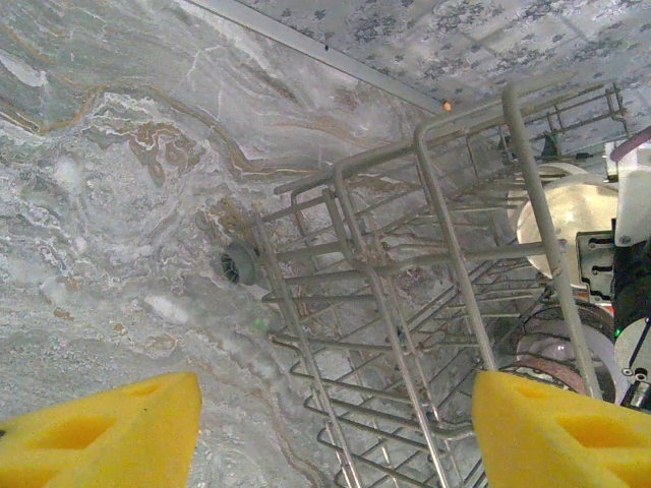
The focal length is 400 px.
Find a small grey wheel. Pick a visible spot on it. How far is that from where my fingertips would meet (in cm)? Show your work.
Where the fingertips would meet: at (336, 394), depth ≈ 9.3 cm
Small grey wheel: at (240, 258), depth ≈ 28.9 cm
Forward = object depth - fingertip depth = 28.9 - 9.3 = 19.6 cm
Right of the fingertips ≈ -6.6 cm
Down from the fingertips ≈ -2.5 cm
Straight-line distance = sqrt(forward^2 + right^2 + down^2) = sqrt(19.6^2 + (-6.6)^2 + (-2.5)^2) = 20.8 cm
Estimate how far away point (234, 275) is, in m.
0.30
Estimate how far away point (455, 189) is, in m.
0.53
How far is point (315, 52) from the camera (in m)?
0.43
